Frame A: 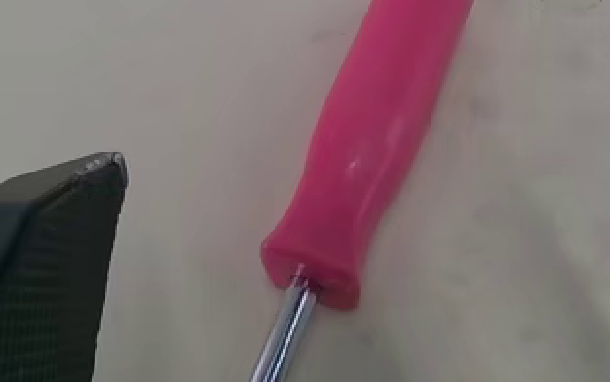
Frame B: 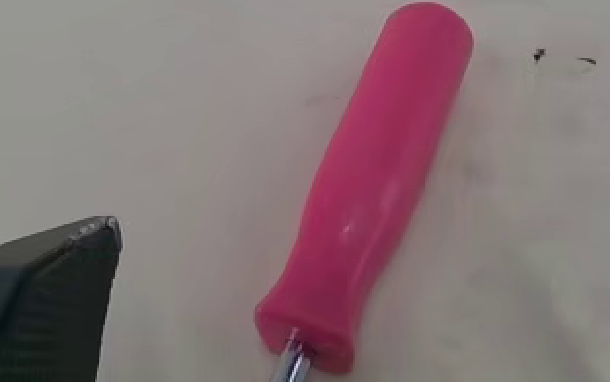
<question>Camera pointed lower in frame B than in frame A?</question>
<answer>No</answer>
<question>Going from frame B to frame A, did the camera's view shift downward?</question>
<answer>Yes</answer>
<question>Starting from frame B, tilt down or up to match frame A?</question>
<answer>Down</answer>
